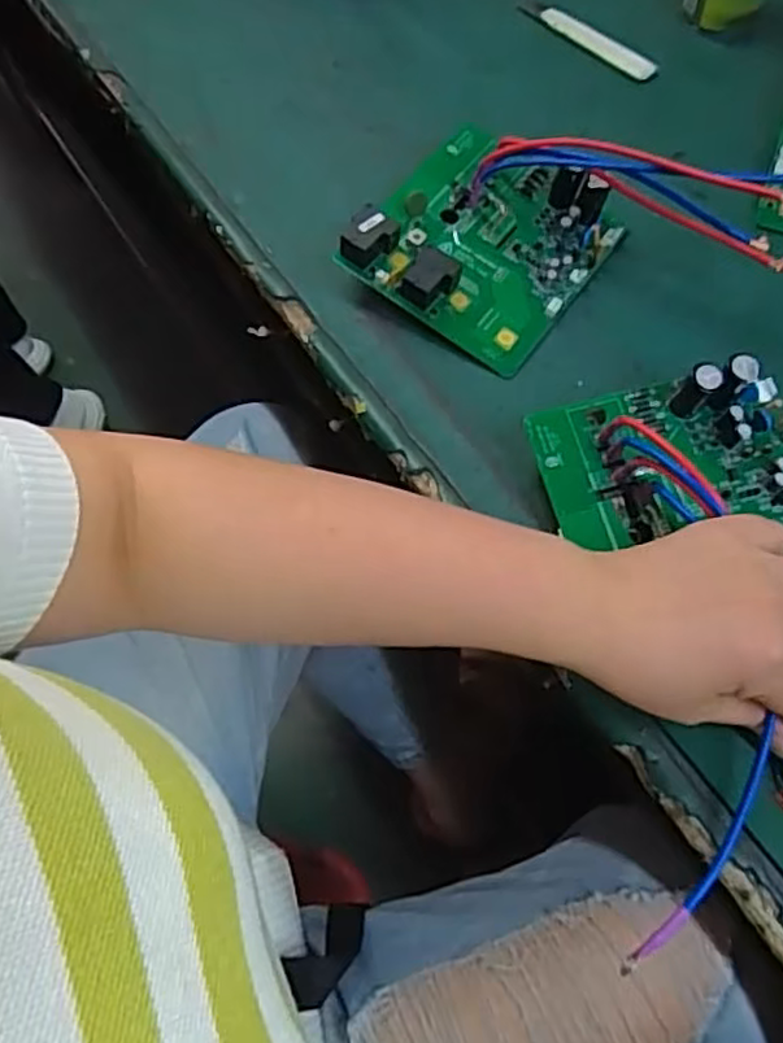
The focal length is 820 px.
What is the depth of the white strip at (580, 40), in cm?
67.6
